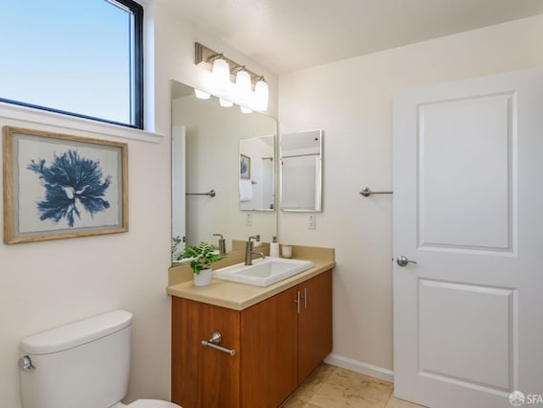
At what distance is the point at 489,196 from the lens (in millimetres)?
1835

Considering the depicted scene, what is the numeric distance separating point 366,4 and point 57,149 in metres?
1.69

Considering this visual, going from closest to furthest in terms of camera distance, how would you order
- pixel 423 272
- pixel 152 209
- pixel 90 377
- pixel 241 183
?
pixel 90 377, pixel 152 209, pixel 423 272, pixel 241 183

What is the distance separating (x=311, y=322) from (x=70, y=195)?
1627 millimetres

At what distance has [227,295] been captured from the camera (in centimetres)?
160

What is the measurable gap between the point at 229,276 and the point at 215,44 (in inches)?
58.7

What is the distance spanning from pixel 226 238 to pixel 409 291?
4.13 ft

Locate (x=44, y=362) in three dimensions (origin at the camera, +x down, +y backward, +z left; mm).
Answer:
(579, -1153, 831)

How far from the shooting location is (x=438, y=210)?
6.43 ft

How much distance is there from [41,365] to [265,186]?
1.83m

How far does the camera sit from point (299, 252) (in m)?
2.63

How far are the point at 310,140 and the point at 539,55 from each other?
1.46 m

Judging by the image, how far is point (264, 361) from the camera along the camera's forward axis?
1.68 metres

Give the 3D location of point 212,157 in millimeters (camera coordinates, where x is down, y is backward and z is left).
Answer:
(-313, -2142, 398)

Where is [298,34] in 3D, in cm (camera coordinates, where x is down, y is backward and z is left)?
(-109, -205, -17)

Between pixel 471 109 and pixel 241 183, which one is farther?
pixel 241 183

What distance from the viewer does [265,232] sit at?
2607 mm

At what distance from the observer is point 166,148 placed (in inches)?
69.2

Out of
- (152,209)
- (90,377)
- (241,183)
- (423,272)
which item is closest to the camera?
(90,377)

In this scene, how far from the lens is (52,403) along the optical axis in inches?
45.5

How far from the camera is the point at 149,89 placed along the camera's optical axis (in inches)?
66.9

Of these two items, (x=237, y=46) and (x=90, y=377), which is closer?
(x=90, y=377)
